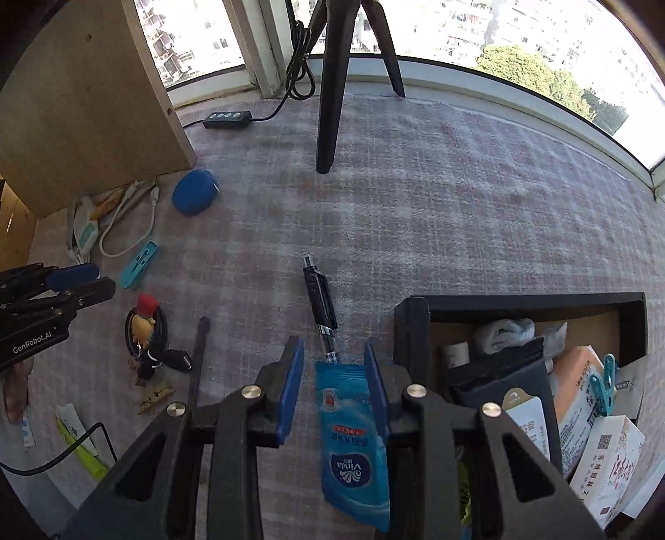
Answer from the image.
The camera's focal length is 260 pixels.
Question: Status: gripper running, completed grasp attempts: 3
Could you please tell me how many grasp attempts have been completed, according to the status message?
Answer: The status message reports 3 completed grasp attempts.

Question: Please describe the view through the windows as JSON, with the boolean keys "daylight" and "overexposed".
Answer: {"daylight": true, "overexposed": true}

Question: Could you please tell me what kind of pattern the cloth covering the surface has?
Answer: A checked, plaid-like pattern

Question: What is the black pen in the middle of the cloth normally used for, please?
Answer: Writing

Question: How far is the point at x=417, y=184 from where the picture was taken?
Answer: About 8.3 inches from the camera.

